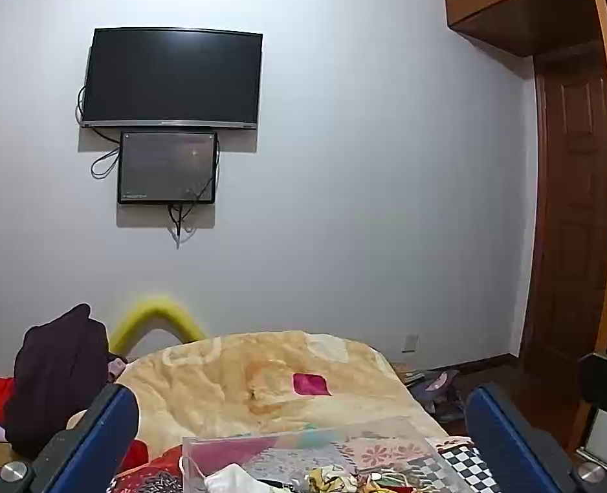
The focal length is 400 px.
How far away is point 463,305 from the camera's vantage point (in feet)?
7.176

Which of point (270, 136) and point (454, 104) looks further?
point (454, 104)

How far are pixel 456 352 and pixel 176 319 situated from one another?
5.325ft

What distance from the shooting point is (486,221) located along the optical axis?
218.0cm

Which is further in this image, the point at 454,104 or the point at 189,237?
the point at 454,104

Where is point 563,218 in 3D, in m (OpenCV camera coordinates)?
(1.539, -0.193, 2.000)

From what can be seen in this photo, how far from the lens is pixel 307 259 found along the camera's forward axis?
5.997ft

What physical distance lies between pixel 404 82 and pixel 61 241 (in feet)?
5.889

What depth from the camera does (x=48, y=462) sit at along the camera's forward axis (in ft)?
0.224

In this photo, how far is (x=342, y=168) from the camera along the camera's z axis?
6.014 ft

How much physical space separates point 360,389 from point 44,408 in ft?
2.492

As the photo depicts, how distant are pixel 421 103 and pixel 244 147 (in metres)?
0.969

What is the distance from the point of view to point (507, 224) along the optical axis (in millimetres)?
2247

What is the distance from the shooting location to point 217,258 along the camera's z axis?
1689 millimetres

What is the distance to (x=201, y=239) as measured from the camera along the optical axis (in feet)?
5.442

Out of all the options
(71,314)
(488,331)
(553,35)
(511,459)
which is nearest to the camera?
(511,459)

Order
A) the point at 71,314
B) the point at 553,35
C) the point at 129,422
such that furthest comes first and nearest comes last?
the point at 553,35 > the point at 71,314 > the point at 129,422

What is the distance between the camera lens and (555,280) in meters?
2.050

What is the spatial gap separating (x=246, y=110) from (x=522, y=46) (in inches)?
70.66

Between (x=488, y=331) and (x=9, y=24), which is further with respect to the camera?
(x=488, y=331)

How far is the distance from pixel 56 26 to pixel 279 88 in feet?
3.579

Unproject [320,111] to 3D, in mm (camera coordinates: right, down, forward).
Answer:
(76, -625, 1768)

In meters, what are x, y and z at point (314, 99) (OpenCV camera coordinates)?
(0.049, -0.677, 1.751)
